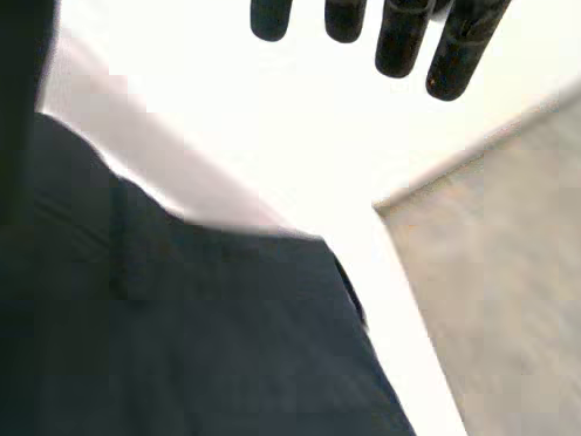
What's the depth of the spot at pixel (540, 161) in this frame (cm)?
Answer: I'd say 76.4 centimeters.
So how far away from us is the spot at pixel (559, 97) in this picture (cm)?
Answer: About 78.4 centimeters from the camera.
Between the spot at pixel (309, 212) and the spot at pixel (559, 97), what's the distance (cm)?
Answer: ~49.2 centimeters
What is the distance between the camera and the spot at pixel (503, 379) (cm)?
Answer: The depth is 63.6 centimeters.
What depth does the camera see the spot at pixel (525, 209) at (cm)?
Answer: About 73.8 centimeters from the camera.
